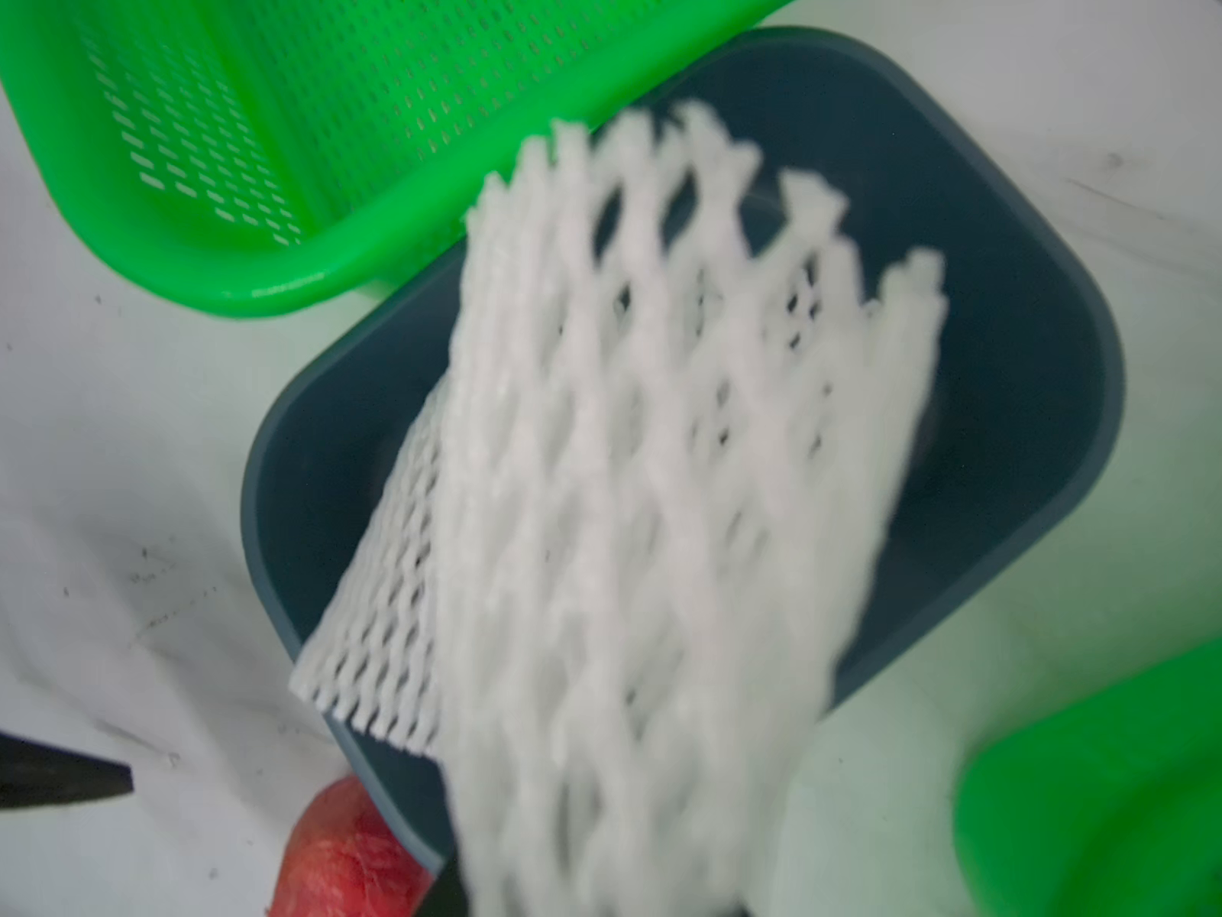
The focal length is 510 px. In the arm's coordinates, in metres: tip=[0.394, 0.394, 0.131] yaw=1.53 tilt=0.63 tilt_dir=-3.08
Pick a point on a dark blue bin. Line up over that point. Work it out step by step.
Dark blue bin: at (1019, 431)
Spot straight below the gripper: (601, 626)
Error right in the picture ~ 0.136 m
Error up in the picture ~ 0.066 m
Picture right, in the arm's axes = (cos(yaw), sin(yaw)) = (cos(1.53), sin(1.53)) = (0.041, 0.999)
Picture up, in the arm's axes = (-sin(yaw), cos(yaw)) = (-0.999, 0.041)
Move = error right * picture right + error up * picture up = 0.136 * (0.041, 0.999) + 0.066 * (-0.999, 0.041) = (-0.060, 0.139) m
Target = tip + move = (0.394, 0.394) + (-0.060, 0.139) = (0.334, 0.533) m
Distance to move = sqrt((-0.060)**2 + 0.139**2) = 0.151 m
Lined up already (within 0.02 m)? 0.151 >= 0.02, so no
